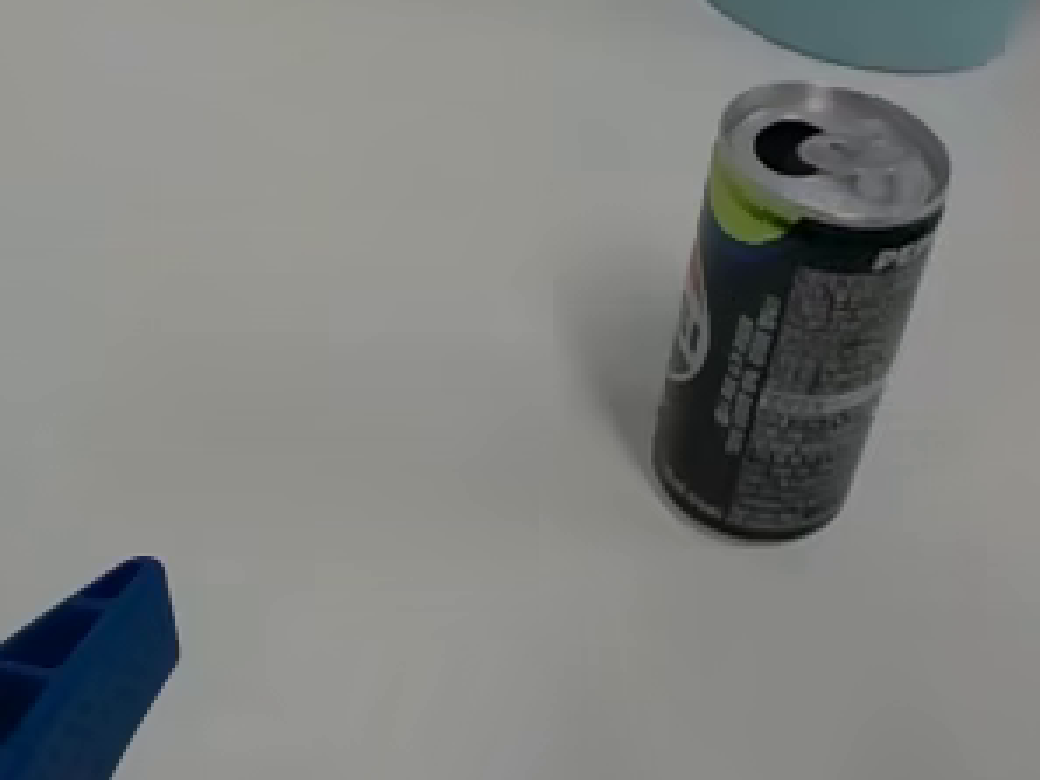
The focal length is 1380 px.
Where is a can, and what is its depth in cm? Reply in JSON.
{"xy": [810, 250], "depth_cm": 28.5}
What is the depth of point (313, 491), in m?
0.330
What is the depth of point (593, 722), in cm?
28.9
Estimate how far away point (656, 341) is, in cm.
39.5
